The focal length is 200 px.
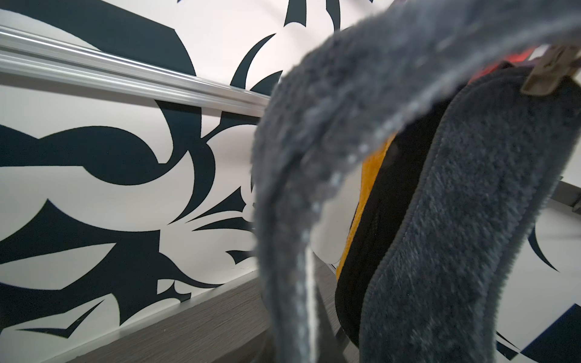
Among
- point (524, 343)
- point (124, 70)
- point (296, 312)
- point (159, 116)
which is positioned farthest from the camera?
point (524, 343)

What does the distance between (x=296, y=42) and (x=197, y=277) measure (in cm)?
48.1

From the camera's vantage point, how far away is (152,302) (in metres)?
0.389

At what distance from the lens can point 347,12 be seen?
0.381m

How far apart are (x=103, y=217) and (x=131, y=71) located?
7.75 inches

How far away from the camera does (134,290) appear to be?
0.357 m

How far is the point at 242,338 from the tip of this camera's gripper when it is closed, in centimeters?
41.0

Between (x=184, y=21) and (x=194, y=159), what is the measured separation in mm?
175

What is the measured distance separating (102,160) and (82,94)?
0.075 m

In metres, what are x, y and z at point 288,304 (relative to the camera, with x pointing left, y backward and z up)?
(0.003, -0.068, -0.041)

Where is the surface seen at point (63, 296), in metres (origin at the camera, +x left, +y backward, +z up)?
(0.334, -0.290, -0.163)

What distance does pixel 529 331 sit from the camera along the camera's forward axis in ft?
1.263

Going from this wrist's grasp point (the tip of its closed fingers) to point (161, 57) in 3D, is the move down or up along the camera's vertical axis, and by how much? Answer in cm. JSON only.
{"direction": "up", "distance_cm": 18.3}

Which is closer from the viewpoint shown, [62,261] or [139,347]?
[62,261]

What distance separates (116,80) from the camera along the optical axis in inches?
8.15

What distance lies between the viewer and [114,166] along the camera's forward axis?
265 mm

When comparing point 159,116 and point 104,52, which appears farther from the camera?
point 159,116

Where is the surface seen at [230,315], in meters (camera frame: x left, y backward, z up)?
(0.139, -0.431, -0.281)

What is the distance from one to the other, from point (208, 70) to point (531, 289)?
0.668 meters

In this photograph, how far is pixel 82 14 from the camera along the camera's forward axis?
19.3cm

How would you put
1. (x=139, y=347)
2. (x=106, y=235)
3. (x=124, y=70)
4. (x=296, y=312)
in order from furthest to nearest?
(x=139, y=347) → (x=106, y=235) → (x=124, y=70) → (x=296, y=312)

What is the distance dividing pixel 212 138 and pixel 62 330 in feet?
1.154

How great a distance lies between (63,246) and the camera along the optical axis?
268 mm

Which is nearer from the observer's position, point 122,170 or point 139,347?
point 122,170

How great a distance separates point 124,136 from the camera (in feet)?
0.847

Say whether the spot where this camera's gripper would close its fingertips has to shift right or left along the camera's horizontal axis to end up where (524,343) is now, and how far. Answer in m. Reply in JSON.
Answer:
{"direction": "right", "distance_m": 0.439}

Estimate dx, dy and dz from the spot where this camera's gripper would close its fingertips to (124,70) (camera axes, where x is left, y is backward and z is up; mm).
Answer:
(177, -113, 151)
